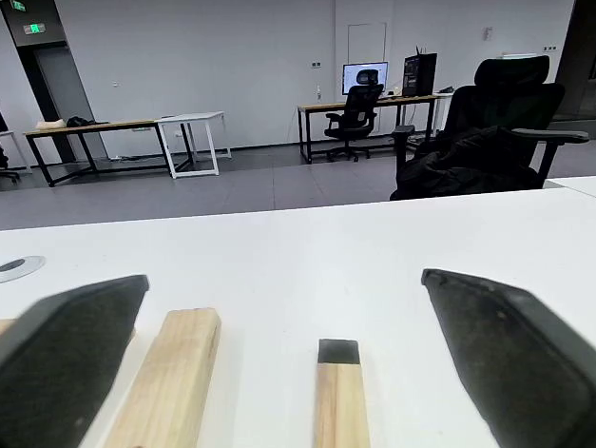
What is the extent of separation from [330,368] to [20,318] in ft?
0.486

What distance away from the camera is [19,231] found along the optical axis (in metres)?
0.429

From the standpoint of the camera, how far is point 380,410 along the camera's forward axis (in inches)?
5.99

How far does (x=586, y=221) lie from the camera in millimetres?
350

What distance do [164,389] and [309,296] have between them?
0.130 metres

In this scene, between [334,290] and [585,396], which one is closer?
[585,396]

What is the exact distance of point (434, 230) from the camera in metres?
0.346

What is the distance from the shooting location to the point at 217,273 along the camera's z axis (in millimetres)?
291

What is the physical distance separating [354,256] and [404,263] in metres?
0.050

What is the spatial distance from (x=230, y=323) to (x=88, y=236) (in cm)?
29.7

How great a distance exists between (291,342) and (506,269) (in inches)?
8.60

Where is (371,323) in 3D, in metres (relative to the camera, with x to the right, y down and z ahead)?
(0.055, 0.076, 0.213)

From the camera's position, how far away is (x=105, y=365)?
67 mm

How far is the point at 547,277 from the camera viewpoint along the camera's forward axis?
259mm

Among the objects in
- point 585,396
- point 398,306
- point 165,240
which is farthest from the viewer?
point 165,240

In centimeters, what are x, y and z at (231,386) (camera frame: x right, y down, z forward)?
(-4.1, 10.1, 17.2)

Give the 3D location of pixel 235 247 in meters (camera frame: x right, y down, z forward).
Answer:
(-0.073, 0.028, 0.334)

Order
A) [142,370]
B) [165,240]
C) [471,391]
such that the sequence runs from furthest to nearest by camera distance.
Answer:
[165,240] → [142,370] → [471,391]

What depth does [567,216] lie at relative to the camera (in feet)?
1.192

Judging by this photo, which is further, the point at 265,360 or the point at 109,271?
the point at 109,271

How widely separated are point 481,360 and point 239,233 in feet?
1.065

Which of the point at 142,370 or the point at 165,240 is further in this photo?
the point at 165,240

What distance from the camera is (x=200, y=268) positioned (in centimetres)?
30.1
